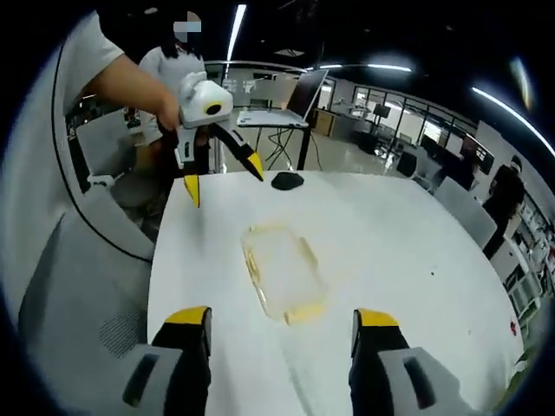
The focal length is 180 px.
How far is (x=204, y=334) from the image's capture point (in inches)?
2.95

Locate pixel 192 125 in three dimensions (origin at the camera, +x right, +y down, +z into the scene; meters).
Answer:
(-0.131, -0.147, 0.229)

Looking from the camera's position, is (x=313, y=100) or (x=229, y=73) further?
(x=229, y=73)

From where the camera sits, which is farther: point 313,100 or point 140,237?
point 313,100

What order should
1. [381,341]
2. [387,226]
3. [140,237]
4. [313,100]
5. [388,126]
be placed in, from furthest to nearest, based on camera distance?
[388,126] → [313,100] → [387,226] → [140,237] → [381,341]

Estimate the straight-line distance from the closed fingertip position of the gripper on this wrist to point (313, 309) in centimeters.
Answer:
15.1

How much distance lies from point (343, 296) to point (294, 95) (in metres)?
0.868

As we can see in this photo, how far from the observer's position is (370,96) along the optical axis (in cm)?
407.4

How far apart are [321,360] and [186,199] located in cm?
43.7

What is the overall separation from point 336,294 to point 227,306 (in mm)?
173

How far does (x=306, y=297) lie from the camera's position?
0.265 meters

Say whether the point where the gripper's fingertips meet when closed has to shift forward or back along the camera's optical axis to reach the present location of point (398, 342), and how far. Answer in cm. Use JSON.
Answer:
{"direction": "back", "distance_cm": 7.0}

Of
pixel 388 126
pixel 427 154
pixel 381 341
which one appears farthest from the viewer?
pixel 388 126

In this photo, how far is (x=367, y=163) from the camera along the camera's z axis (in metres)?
3.261

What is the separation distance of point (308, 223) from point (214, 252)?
0.211 metres

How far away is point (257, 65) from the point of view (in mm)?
4161

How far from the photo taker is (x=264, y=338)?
0.209 metres

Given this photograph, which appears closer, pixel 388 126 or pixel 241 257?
pixel 241 257

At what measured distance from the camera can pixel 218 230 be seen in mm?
350

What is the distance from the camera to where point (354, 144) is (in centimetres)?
439.6

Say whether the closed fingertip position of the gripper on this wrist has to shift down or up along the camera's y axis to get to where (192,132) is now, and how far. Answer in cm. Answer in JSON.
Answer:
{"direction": "up", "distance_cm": 19.7}

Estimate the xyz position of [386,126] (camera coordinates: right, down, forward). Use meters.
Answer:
(3.090, -2.740, 4.066)

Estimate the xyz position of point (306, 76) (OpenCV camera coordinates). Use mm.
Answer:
(127, -664, 637)

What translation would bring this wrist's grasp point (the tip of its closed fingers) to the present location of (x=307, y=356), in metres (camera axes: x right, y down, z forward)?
(0.027, 0.126, 0.065)

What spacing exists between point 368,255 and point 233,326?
0.965 ft

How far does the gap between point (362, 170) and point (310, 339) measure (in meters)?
3.161

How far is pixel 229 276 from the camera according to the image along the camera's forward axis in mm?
278
